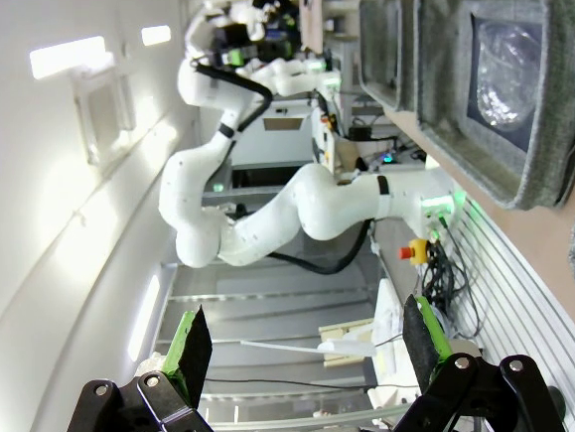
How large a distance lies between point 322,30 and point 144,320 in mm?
2534

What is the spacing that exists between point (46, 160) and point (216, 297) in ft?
7.88

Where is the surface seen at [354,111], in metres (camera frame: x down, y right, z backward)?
(-0.681, 0.433, -2.289)

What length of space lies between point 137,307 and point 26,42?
2.20 m

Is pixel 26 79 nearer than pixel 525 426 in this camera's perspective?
No

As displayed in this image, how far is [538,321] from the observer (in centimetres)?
51.9

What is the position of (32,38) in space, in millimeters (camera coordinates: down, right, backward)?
(-1056, -1522, -1594)

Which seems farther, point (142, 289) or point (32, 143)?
point (142, 289)

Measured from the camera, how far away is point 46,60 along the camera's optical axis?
68.87 inches

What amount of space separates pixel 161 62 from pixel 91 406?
456.3 cm

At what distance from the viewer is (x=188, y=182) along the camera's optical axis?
0.82m

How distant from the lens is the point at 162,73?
399.1 cm

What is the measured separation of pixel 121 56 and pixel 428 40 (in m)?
3.18

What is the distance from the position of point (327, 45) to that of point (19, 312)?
96.59 inches

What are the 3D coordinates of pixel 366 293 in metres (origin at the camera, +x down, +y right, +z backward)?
(0.893, 0.914, -4.070)

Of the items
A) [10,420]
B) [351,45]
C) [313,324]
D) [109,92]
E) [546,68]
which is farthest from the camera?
[313,324]

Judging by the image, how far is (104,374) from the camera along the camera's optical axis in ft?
6.87

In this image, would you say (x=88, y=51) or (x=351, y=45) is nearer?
(x=351, y=45)

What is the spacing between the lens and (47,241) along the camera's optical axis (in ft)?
5.67

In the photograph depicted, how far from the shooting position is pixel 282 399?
2.98m

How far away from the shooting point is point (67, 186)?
1978mm

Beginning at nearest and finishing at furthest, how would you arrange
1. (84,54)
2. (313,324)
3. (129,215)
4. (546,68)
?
(546,68), (84,54), (129,215), (313,324)

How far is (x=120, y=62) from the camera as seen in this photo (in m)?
2.85
